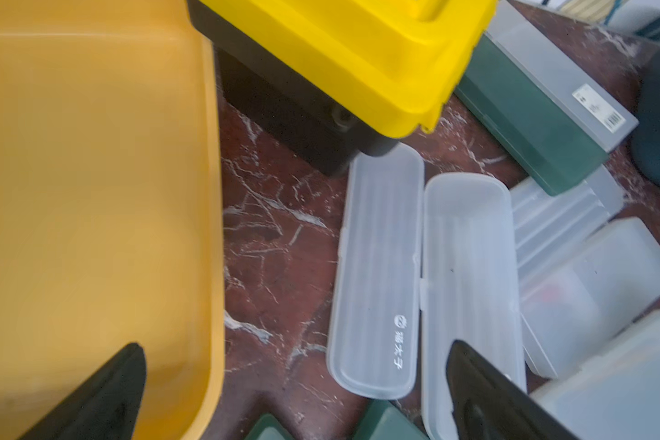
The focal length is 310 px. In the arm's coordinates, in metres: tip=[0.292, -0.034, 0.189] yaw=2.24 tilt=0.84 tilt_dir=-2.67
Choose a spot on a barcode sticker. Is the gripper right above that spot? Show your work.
Barcode sticker: pixel (585, 95)
Where the gripper would land: (249, 319)
Error right in the image ≈ 0.371 m
Error up in the image ≈ 0.221 m
Image right, in the arm's axes = (cos(yaw), sin(yaw)) = (cos(2.24), sin(2.24)) = (-0.620, 0.784)
Image up, in the arm's axes = (-sin(yaw), cos(yaw)) = (-0.784, -0.620)
Move = error right · image right + error up · image up = 0.371 · (-0.620, 0.784) + 0.221 · (-0.784, -0.620) = (-0.403, 0.154) m
New position = tip + move = (0.292, -0.034) + (-0.403, 0.154) = (-0.111, 0.120) m
Length of the move = √((-0.403)² + 0.154²) = 0.431 m
Lined up (within 0.02 m)? 0.431 ≥ 0.02, so no
